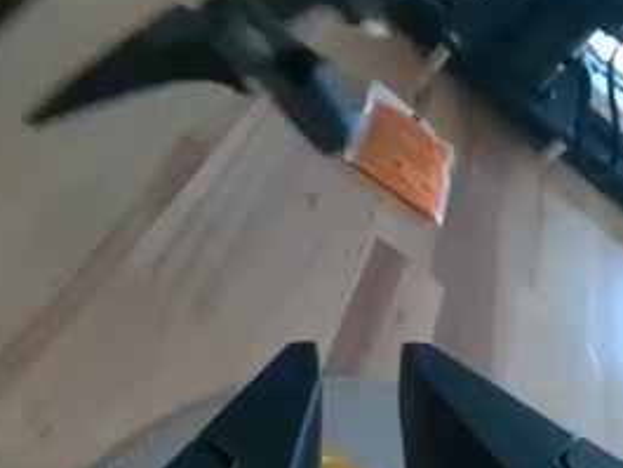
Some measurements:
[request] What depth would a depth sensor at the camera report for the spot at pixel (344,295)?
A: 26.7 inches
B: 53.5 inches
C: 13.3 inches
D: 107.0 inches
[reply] C: 13.3 inches
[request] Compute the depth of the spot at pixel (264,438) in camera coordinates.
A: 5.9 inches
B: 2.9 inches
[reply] B: 2.9 inches
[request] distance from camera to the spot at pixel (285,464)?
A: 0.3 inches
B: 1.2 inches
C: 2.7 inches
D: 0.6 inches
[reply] C: 2.7 inches
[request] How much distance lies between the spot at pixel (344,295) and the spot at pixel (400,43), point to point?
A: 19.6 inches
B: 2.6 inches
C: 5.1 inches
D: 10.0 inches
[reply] D: 10.0 inches
